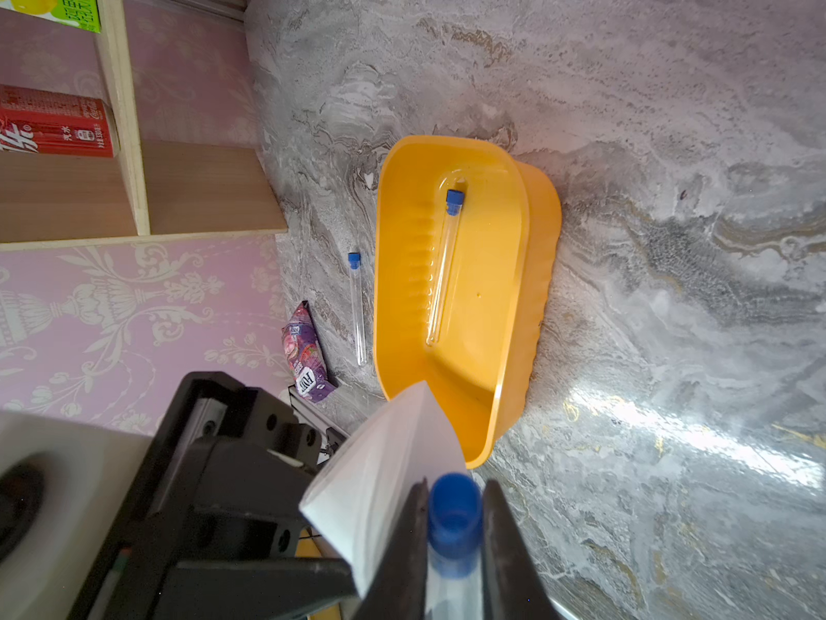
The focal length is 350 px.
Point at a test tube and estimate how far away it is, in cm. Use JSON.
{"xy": [455, 197], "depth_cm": 31.7}
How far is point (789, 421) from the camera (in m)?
0.19
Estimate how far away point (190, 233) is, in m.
0.55
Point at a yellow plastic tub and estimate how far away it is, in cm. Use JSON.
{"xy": [475, 367], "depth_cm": 35.1}
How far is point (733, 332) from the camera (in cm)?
19.9
